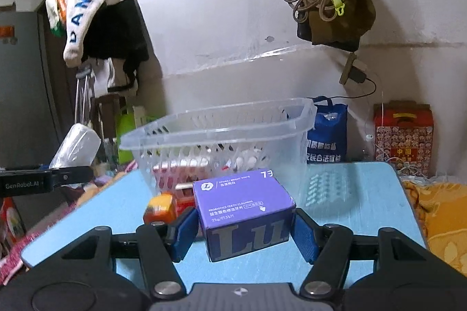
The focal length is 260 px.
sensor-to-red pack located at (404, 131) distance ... 34.4 in
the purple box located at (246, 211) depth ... 4.6 in
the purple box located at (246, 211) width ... 1.8 in
